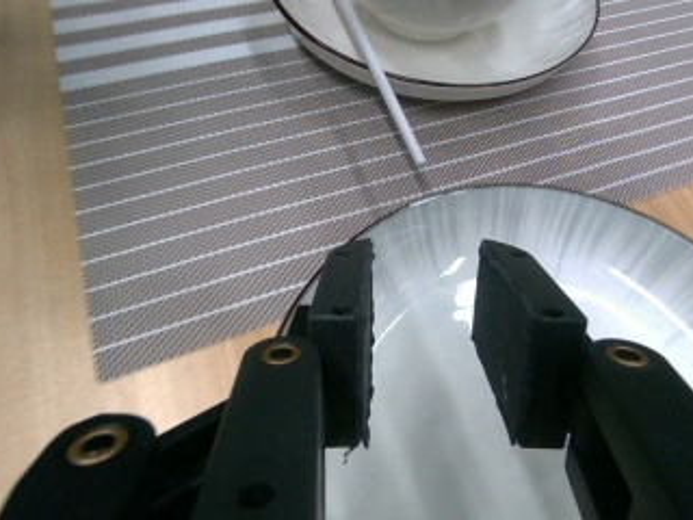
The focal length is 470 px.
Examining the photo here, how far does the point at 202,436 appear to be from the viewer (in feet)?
0.22

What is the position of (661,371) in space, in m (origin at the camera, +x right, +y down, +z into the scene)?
(0.045, 0.016, 0.063)

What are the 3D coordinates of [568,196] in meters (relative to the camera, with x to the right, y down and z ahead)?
(0.081, -0.023, 0.166)

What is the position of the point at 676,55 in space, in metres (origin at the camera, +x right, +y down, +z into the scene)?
(0.202, -0.125, 0.272)

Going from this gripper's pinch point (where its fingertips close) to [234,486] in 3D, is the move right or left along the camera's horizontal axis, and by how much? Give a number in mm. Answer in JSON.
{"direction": "left", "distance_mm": 28}

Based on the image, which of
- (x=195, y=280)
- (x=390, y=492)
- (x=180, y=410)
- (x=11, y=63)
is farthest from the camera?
(x=11, y=63)

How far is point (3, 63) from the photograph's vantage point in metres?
0.25

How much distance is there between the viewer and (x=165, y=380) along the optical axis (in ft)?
0.56

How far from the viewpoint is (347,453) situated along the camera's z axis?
147 mm

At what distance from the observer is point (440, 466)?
0.489 feet

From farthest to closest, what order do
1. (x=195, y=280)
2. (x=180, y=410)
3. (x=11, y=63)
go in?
(x=11, y=63)
(x=195, y=280)
(x=180, y=410)

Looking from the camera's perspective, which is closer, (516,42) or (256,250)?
(256,250)

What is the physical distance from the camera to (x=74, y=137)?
22.4 centimetres

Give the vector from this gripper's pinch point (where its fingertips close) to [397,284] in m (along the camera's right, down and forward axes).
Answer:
(0.002, 0.002, 0.055)

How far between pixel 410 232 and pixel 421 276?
0.057 feet

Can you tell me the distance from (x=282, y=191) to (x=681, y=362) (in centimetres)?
17.1

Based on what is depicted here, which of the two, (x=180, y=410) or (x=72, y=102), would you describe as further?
(x=72, y=102)

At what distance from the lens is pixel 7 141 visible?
222mm

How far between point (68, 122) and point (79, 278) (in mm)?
85

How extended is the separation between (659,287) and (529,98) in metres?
0.13

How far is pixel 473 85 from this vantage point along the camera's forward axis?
20.6 cm

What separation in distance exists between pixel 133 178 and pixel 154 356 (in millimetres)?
84

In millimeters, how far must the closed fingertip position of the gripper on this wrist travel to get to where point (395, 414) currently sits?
63

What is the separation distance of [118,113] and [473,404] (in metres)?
0.21

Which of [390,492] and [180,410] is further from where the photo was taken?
[180,410]

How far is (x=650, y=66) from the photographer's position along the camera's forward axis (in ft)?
0.87

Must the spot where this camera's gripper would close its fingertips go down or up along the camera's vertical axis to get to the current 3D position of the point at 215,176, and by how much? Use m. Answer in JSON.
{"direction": "up", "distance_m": 0.044}
